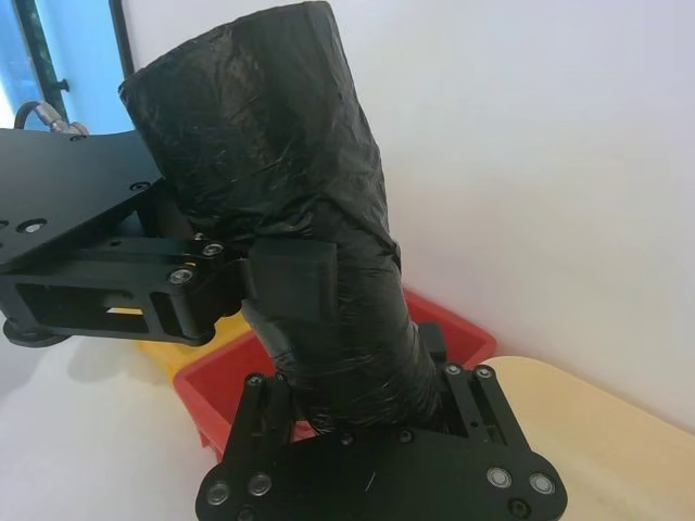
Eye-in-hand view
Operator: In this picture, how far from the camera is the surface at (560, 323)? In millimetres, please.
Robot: 365
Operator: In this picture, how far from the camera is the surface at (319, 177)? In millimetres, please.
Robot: 90
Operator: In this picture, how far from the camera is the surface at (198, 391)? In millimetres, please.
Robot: 362
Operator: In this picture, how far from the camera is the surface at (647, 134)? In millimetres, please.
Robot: 272
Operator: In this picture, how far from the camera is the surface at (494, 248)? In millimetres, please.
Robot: 388
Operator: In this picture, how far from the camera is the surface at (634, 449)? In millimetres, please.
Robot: 338
